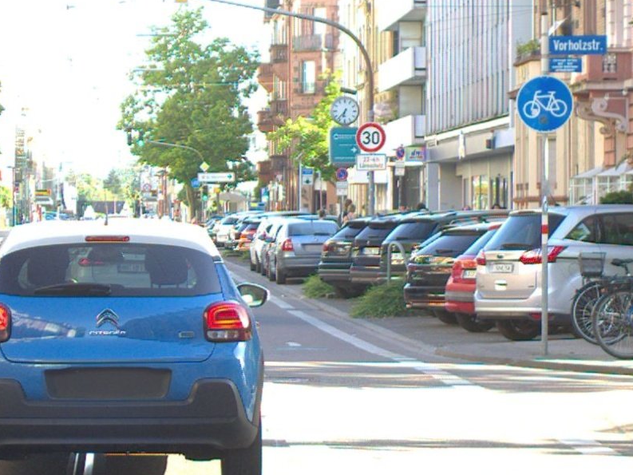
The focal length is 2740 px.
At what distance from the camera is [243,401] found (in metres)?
14.2

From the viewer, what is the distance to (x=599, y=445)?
1849 centimetres

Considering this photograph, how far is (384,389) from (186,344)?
9409 millimetres

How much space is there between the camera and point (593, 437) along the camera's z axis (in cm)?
1913

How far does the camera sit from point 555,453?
17808 millimetres

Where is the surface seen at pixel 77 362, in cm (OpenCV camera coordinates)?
(-123, 64, 1406)

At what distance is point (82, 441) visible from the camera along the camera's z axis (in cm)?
1400

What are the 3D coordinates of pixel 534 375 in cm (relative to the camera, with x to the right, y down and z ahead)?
(204, 129, 2581)

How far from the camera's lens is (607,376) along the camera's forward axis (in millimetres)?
25935

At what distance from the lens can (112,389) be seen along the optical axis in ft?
46.0

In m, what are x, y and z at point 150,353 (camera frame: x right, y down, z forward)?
(-0.86, 0.59, 14.13)

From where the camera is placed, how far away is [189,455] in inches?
580

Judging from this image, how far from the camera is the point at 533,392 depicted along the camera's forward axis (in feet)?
76.2

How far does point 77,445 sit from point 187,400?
61cm
